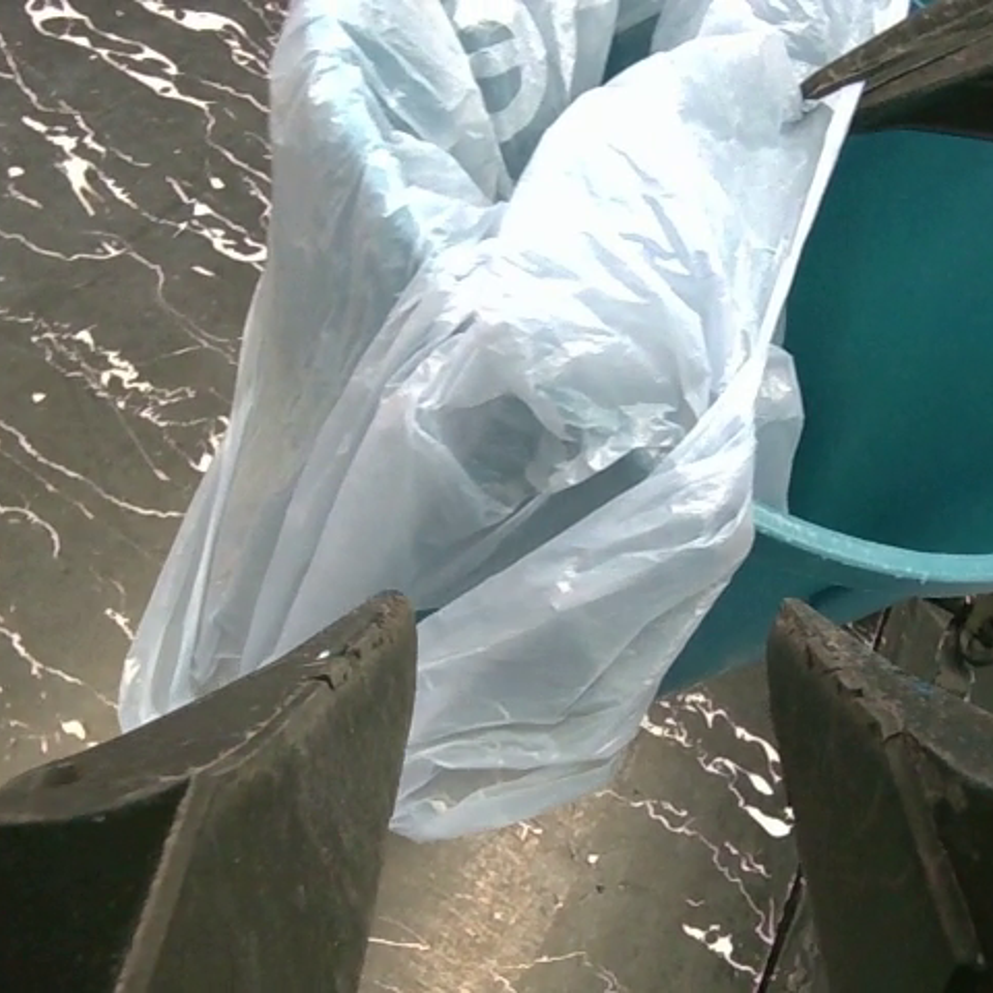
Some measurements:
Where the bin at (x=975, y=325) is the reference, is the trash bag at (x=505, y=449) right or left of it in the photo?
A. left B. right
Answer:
A
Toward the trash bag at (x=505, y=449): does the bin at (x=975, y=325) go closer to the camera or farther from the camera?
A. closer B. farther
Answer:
A
